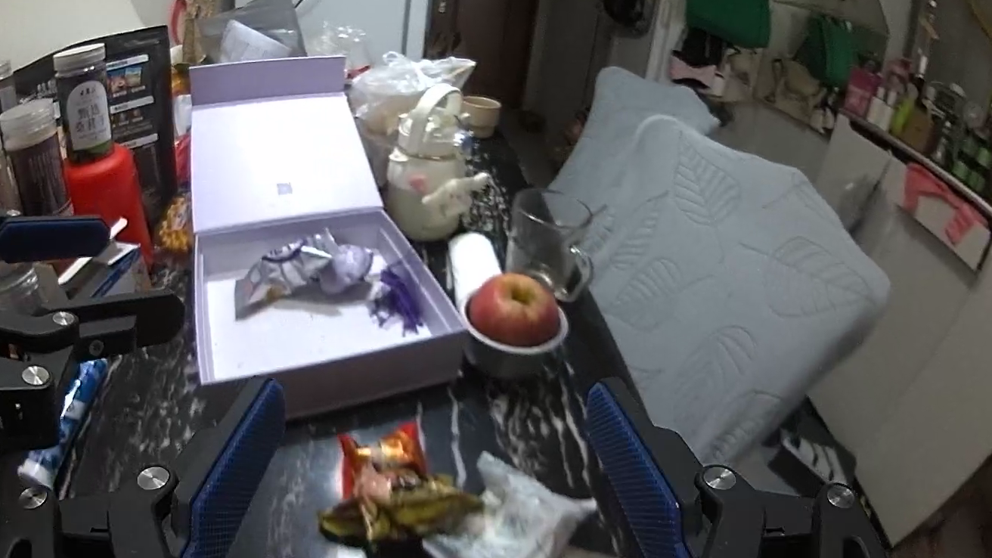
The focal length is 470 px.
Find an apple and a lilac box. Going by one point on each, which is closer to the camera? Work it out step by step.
Apple: pixel (515, 311), depth ≈ 37.8 cm
Lilac box: pixel (280, 168), depth ≈ 53.7 cm
Comparison: 37.8 < 53.7
Answer: apple
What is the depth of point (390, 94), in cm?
61.6
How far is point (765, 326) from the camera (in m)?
0.401
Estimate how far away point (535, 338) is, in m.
0.377
